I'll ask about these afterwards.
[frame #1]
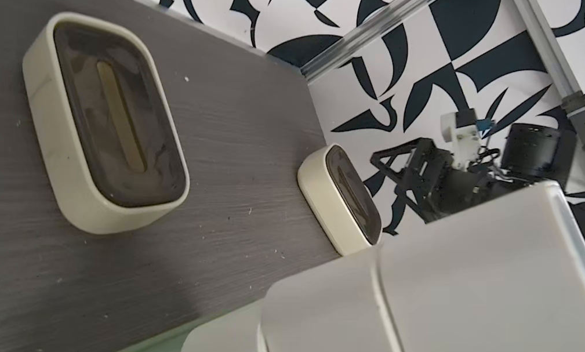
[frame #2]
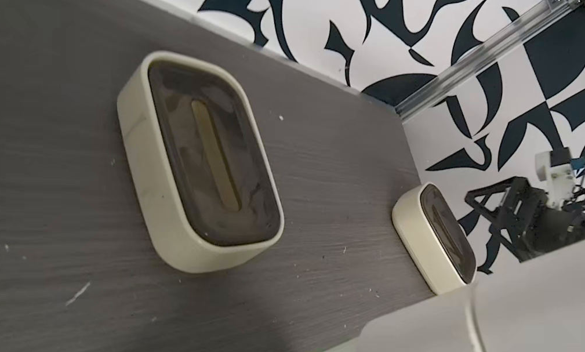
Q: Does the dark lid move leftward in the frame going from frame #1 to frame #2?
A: no
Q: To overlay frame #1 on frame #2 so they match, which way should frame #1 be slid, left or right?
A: right
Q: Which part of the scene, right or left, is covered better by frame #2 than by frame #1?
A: left
